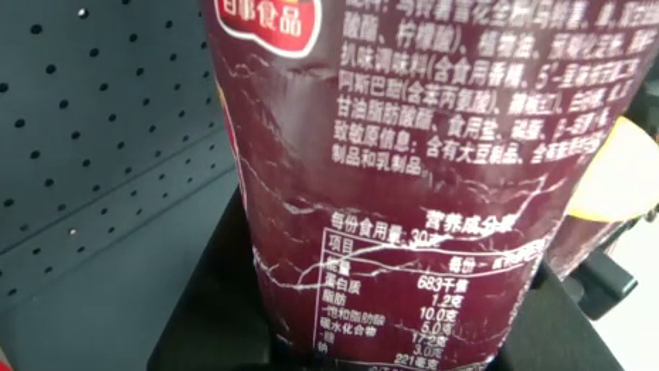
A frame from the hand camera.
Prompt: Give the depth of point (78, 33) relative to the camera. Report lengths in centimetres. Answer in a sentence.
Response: The z-distance from the camera to point (78, 33) is 23.0 cm.

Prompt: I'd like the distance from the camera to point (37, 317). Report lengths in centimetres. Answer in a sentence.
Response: Point (37, 317) lies at roughly 30.1 cm from the camera.

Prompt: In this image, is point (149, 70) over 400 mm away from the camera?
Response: No

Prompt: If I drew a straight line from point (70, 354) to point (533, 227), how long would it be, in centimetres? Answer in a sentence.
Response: The distance separating point (70, 354) and point (533, 227) is roughly 32.0 cm.

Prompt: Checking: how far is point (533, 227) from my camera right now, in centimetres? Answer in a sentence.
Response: The z-distance from the camera to point (533, 227) is 6.0 cm.

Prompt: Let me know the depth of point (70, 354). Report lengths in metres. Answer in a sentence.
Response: In this image, the depth of point (70, 354) is roughly 0.294 m.

